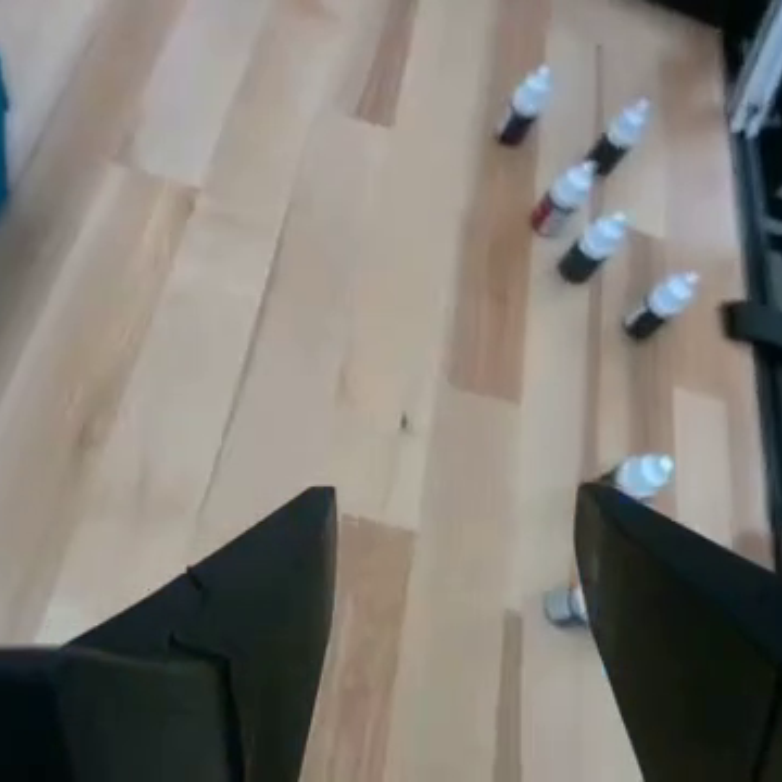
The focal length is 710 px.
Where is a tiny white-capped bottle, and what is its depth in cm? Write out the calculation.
Pixel: (598, 246)
Edges: (564, 278), (624, 218)
Size in the image = sqrt((624 - 564)^2 + (278 - 218)^2) = 85 px
Actual size ≈ 4.5 cm
Depth = focal length * actual size / size in the image = 710 * 4.5 / 85 = 37.6 cm
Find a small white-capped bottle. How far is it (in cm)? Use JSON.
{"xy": [622, 133], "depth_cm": 40.8}
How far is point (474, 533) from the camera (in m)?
0.315
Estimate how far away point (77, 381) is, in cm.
29.4
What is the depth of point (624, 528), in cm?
8.7
